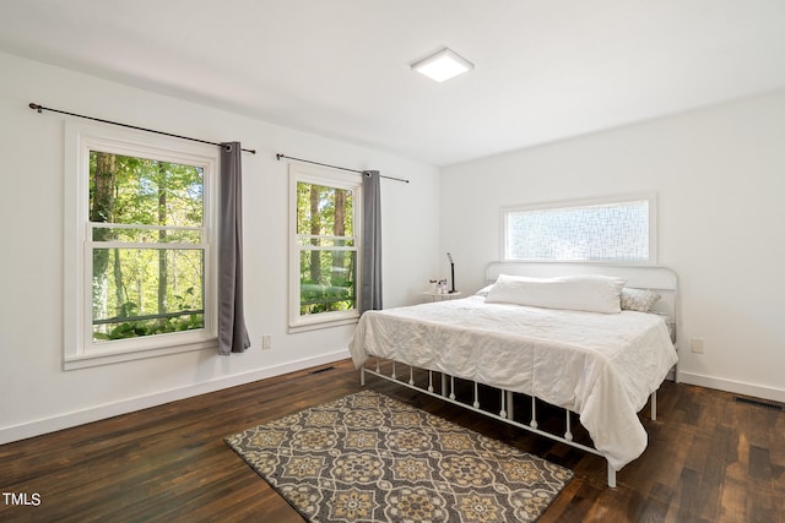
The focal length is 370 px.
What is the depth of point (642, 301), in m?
3.215
